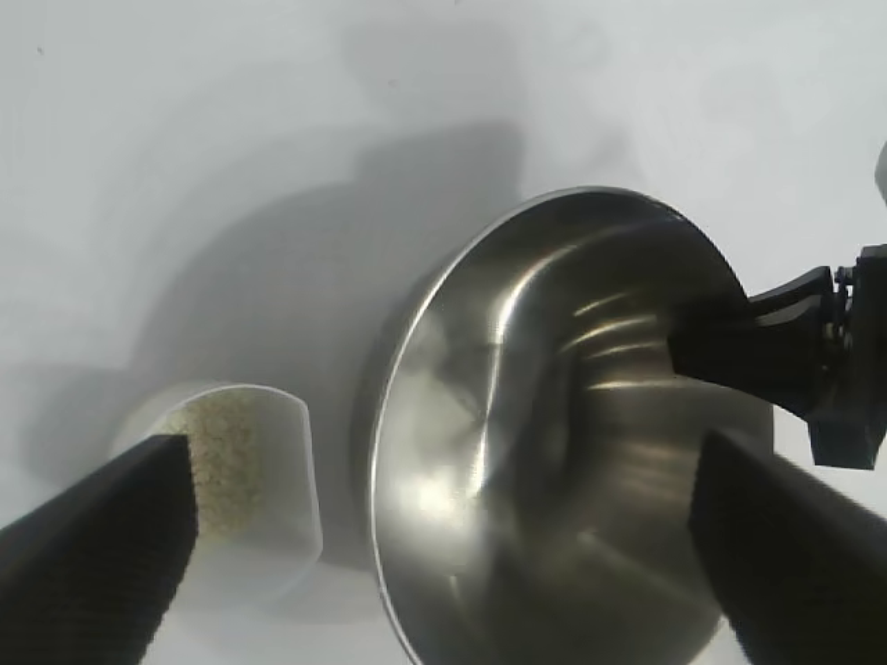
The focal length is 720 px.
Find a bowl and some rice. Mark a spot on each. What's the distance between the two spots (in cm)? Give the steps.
Bowl: pixel (534, 437), depth ~ 36.4 cm
Rice: pixel (216, 423), depth ~ 29.8 cm
Difference in the image plane ~ 14.0 cm
Depth difference = 36.4 - 29.8 = 6.6 cm
Total distance = sqrt(difference in the image plane**2 + depth difference**2) = sqrt(14.0**2 + 6.6**2) = 15.5 cm
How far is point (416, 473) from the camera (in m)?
0.340
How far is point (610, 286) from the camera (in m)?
0.335
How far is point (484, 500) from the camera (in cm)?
35.5
